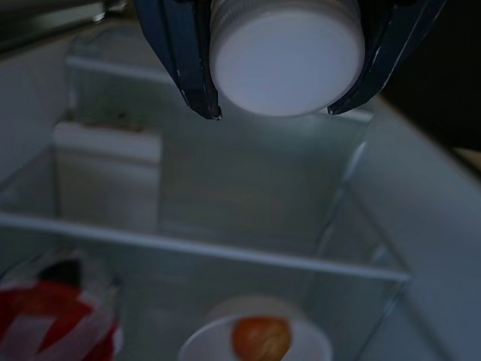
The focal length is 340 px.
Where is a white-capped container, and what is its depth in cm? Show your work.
Pixel: (287, 46)
Edges: (211, 33), (362, 33)
Size in the image = 362 − 211 = 151 px
Real size ≈ 3.2 cm
Depth = focal length × real size / size in the image = 340 × 3.2 / 151 = 7.2 cm
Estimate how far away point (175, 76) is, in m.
0.08
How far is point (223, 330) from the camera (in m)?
0.33
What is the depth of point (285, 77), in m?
0.08
